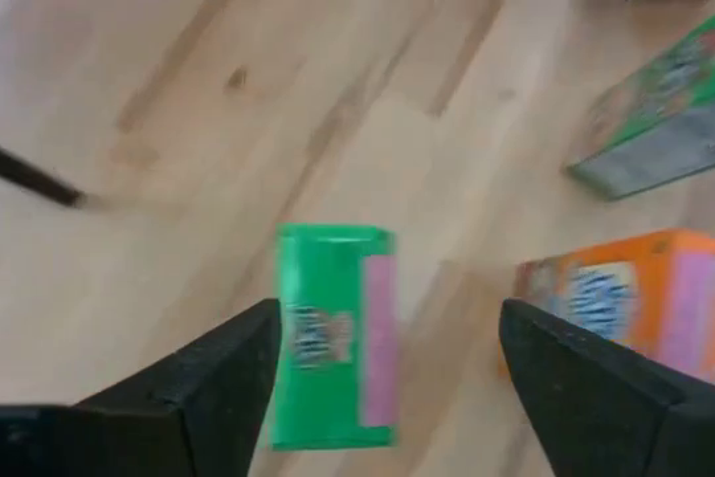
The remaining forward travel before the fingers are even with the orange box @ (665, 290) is 4.9 centimeters.
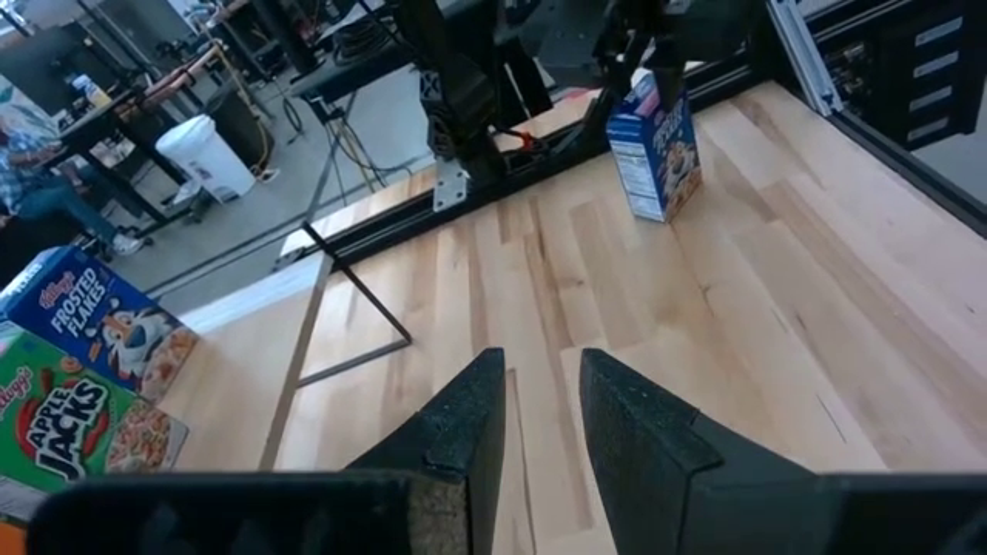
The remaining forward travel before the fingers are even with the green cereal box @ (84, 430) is 15.0 centimeters.
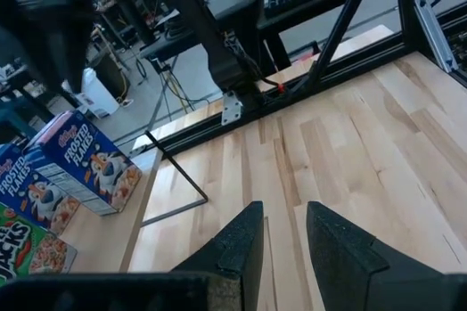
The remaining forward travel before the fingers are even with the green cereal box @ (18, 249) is 15.0 centimeters.
